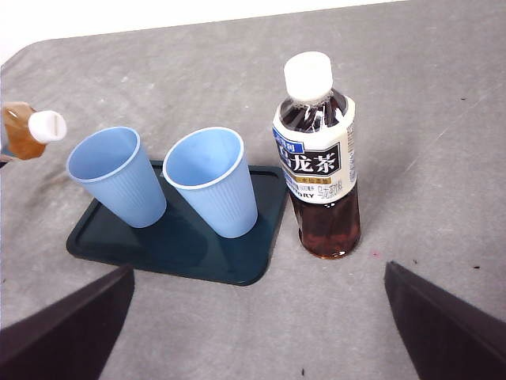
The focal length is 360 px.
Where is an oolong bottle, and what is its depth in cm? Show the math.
Location: (319, 158)
Opposite edges: (280, 156), (354, 153)
Size in pixels = √((354 − 280)² + (156 − 153)²) = 74 px
Actual size ≈ 5.5 cm
Distance from the camera = focal length × actual size / size in pixels = 360 × 5.5 / 74 = 26.8 cm
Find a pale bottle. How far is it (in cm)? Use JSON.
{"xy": [31, 131], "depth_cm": 38.2}
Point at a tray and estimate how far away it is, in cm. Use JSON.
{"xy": [198, 256], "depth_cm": 40.1}
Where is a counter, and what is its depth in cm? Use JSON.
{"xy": [442, 102], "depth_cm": 46.9}
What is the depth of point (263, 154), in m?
0.48
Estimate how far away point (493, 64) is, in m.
0.49
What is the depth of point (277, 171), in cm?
45.2
